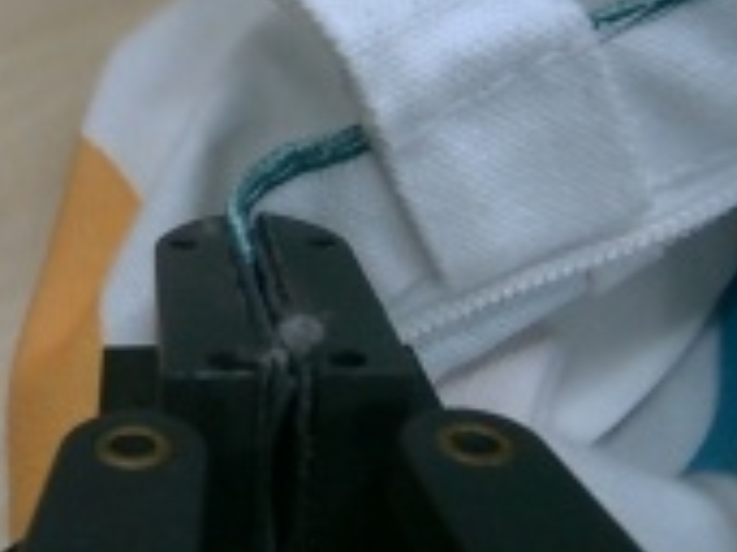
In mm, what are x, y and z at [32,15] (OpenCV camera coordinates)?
(-62, -48, 163)

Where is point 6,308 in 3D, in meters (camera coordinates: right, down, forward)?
(-0.058, 0.005, 0.144)

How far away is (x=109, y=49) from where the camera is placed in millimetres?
164

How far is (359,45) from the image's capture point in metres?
0.096

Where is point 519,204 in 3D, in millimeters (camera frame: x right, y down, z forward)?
(15, -8, 103)

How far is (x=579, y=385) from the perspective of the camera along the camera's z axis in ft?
0.493

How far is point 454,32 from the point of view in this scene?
9.2cm

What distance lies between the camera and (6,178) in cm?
15.1

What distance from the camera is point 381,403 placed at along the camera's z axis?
3.12 inches

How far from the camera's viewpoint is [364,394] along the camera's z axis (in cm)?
7.9

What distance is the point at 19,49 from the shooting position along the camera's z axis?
16.0cm

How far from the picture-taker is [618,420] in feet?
0.501
